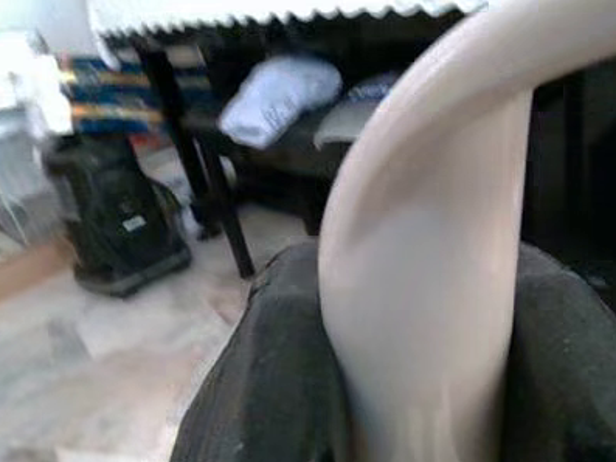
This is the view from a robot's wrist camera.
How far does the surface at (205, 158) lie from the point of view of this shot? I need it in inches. 55.3 inches, roughly.
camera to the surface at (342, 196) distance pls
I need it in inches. Roughly 2.5 inches from the viewpoint.
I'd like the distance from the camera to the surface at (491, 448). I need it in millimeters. 76 millimeters or so.
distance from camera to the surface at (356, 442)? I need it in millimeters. It's about 74 millimeters away.
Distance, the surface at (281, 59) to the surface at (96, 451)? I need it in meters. It comes to 0.814 meters.
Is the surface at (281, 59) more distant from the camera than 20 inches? yes
